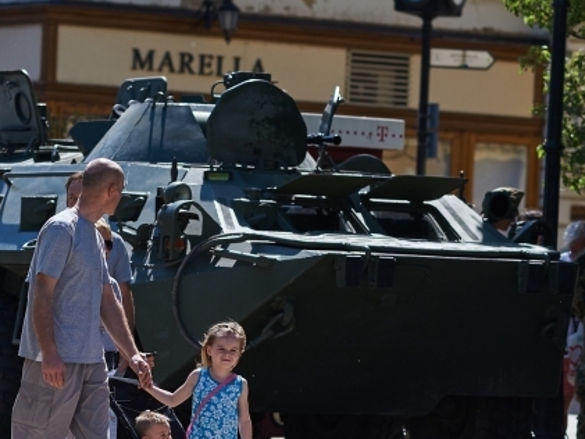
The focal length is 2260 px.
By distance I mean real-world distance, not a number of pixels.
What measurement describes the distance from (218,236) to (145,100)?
2473 mm

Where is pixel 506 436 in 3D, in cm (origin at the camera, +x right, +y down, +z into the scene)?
(130, 133, 1382)

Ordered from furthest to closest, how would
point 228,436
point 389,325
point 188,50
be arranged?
point 188,50 > point 389,325 > point 228,436

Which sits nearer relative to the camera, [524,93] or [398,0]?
[398,0]

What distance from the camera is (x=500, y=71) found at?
30.9 m

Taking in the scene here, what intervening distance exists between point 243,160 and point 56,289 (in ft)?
13.9

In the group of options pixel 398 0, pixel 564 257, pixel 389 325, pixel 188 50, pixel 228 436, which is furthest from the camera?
pixel 188 50

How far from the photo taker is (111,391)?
1142 centimetres

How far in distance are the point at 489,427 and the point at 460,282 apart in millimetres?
1254

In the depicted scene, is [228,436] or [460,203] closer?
[228,436]

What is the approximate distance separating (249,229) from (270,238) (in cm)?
26

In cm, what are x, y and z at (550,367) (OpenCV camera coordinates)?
(154, 88, 1352)

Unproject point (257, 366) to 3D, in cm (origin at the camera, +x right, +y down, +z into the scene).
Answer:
(-20, 82, 1270)

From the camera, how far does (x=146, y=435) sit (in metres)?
11.1

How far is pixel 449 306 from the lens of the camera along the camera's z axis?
1299 centimetres

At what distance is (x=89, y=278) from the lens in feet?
32.8

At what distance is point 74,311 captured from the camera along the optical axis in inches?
393

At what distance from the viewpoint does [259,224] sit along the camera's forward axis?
13.1 metres

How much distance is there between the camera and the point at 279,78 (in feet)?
96.0

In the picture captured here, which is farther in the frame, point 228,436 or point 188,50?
point 188,50

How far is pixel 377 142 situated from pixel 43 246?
10763 mm

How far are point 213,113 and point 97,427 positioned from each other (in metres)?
4.28

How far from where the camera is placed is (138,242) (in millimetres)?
13249
